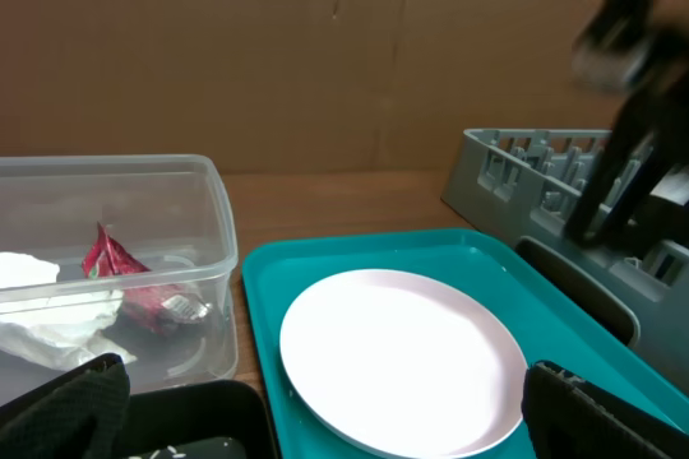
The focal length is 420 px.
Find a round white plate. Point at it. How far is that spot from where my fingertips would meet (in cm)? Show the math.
Where the fingertips would meet: at (323, 377), depth ≈ 9.5 cm
Round white plate: at (405, 361), depth ≈ 32.0 cm
Forward = object depth - fingertip depth = 32.0 - 9.5 = 22.5 cm
Right of the fingertips ≈ 6.0 cm
Down from the fingertips ≈ 6.7 cm
Total distance = √(forward² + right² + down²) = √(22.5² + 6.0² + 6.7²) = 24.2 cm
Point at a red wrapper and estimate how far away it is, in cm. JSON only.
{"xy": [161, 305], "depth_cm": 24.9}
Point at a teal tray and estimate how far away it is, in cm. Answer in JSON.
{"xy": [463, 259], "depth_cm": 46.7}
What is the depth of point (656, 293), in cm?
34.9
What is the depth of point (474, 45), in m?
0.625
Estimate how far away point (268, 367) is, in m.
0.295
